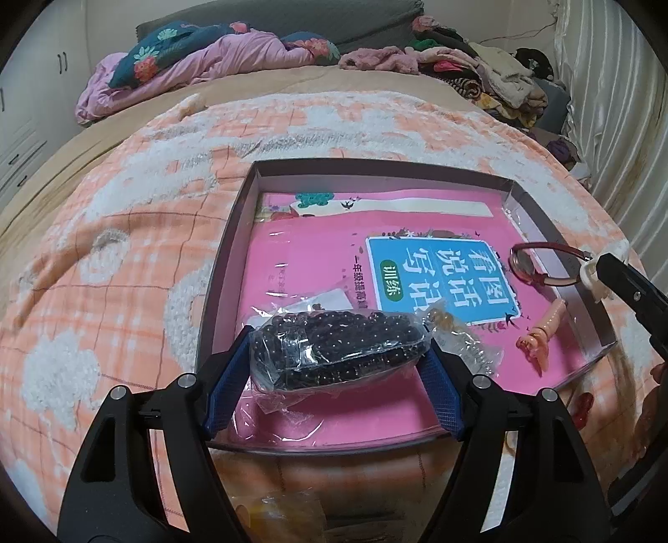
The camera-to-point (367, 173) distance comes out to 24.0 centimeters.
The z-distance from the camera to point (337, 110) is 44.7 centimeters.
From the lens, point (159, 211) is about 20.1 centimeters away.
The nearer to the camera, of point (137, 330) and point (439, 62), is point (137, 330).
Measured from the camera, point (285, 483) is 9.6 centimeters away.
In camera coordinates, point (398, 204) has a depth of 24.3 centimeters.
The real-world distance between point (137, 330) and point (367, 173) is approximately 24.4 centimeters.
